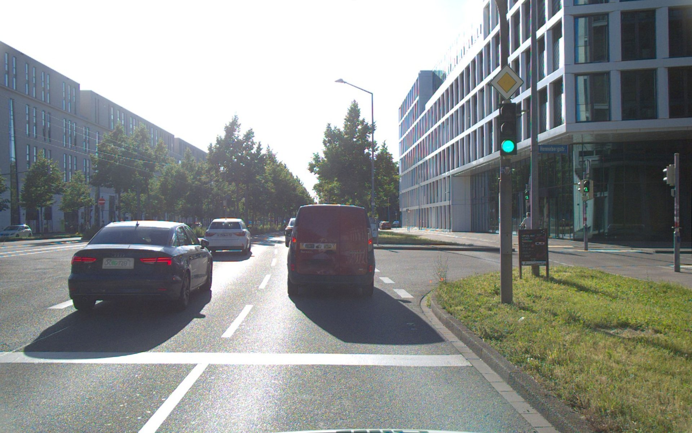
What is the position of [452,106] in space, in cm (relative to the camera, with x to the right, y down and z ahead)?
(1219, -1219, 7030)

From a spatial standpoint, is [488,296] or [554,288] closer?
[488,296]

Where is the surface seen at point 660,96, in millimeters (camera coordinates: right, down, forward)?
(18382, -6601, 34658)

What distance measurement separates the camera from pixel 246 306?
399 inches

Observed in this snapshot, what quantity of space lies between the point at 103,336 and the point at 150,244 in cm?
167

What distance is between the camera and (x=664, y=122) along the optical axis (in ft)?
113

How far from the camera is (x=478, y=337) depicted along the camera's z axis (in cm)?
703

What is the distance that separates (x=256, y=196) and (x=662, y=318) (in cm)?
5751

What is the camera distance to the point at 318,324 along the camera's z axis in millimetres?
8467

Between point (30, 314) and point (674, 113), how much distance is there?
1421 inches

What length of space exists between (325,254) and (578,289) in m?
5.17

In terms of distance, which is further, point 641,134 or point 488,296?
point 641,134

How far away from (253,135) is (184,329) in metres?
48.4

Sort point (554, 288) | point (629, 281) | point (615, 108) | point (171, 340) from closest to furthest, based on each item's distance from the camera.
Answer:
point (171, 340) → point (554, 288) → point (629, 281) → point (615, 108)

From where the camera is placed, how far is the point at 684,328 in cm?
673

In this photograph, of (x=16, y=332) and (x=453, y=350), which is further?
(x=16, y=332)

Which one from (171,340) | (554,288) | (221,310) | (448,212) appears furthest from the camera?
(448,212)

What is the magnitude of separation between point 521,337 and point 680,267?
14.0m

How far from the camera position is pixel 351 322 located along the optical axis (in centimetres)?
860

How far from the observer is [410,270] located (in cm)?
1741

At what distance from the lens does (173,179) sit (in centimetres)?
7308

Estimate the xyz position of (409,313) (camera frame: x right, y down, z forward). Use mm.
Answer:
(958, 1560, 9539)

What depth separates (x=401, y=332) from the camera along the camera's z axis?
7.94m
